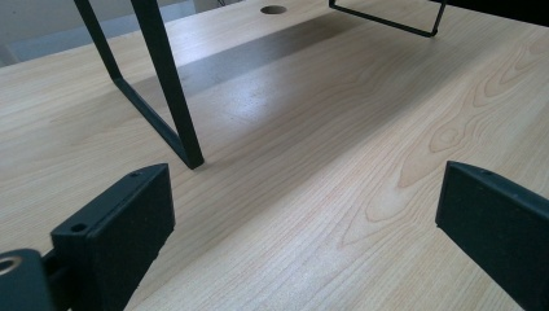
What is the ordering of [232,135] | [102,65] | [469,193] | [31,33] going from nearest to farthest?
[469,193] → [232,135] → [102,65] → [31,33]

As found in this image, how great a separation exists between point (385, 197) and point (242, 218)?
9.7 centimetres

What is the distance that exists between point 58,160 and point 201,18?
323mm

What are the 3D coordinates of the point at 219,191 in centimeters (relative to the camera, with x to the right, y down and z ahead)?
(-3.8, 2.4, 19.6)

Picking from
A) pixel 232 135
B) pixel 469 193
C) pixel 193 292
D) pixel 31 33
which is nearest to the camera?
pixel 469 193

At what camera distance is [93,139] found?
0.779 ft

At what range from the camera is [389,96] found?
281mm

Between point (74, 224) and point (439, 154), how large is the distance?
0.237 meters

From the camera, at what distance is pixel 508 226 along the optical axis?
2.61 inches

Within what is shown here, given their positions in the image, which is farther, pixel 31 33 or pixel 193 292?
pixel 31 33

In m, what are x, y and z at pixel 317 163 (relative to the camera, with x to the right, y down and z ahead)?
(0.033, 0.006, 0.213)

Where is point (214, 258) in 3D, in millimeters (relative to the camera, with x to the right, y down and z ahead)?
(-34, 58, 160)

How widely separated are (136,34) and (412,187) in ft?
1.362

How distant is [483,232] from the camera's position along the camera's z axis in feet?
0.240

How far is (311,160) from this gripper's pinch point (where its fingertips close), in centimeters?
10.5

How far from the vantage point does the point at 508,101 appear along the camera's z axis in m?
0.274

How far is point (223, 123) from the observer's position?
250mm

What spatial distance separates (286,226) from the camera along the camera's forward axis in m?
0.175

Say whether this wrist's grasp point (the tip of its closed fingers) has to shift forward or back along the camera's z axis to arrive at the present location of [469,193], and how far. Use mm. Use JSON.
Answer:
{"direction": "back", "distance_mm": 37}

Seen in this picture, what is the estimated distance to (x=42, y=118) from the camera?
0.259 m

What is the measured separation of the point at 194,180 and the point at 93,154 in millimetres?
92

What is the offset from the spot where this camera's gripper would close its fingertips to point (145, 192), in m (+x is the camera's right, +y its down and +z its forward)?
(-0.046, 0.003, -0.035)

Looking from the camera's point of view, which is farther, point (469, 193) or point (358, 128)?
point (358, 128)

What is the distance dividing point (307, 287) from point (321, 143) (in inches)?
4.58

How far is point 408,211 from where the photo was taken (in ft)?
0.599

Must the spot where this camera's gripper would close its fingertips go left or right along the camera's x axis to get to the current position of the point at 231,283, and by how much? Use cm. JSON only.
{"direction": "left", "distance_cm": 3.3}
